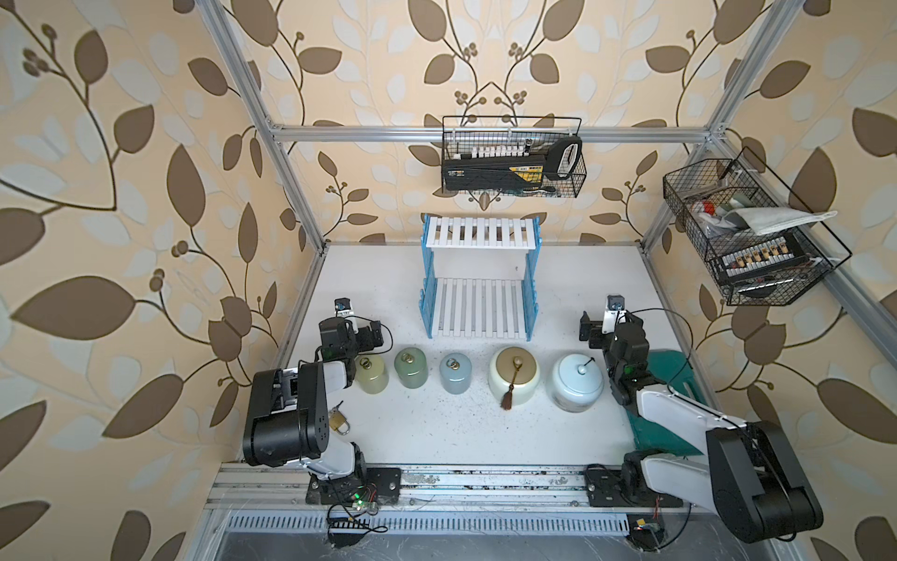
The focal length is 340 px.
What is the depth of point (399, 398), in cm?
89.5
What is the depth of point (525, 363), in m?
0.830
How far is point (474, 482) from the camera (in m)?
0.762
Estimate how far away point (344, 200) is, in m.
1.126
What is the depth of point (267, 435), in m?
0.449
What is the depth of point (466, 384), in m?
0.912
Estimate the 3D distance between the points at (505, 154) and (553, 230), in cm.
45.2
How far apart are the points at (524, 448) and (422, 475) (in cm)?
24.5
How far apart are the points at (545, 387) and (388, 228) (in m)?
0.733
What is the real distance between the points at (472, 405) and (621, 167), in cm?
80.9
